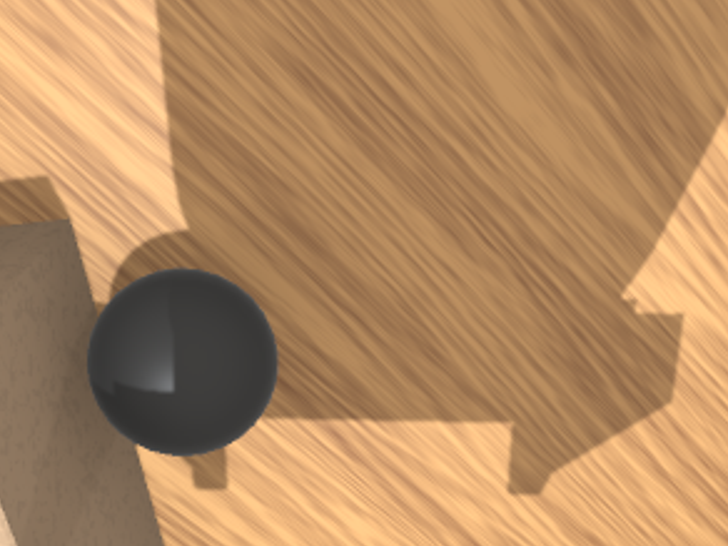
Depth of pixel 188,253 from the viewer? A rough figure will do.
199 mm

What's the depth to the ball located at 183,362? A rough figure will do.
167 mm

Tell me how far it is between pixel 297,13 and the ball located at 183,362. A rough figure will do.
72 mm

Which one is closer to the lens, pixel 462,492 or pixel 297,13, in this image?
pixel 297,13

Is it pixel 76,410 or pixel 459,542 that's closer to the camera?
pixel 76,410

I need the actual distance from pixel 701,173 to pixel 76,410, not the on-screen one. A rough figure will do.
141 mm

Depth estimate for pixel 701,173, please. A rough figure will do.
193 mm

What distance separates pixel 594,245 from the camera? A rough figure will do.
199 mm

